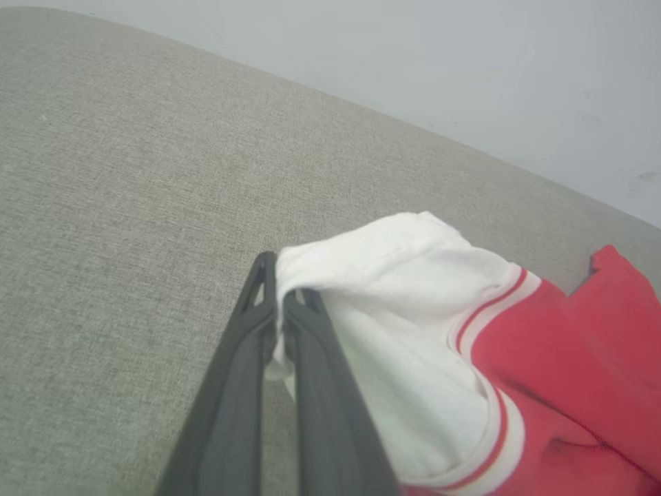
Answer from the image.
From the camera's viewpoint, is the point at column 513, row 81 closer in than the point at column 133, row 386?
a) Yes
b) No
b)
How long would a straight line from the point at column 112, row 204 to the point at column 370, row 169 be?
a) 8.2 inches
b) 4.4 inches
a)
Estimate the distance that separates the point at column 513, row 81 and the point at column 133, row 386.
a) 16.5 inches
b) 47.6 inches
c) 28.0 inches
c)
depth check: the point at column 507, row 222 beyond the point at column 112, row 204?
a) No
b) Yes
b)
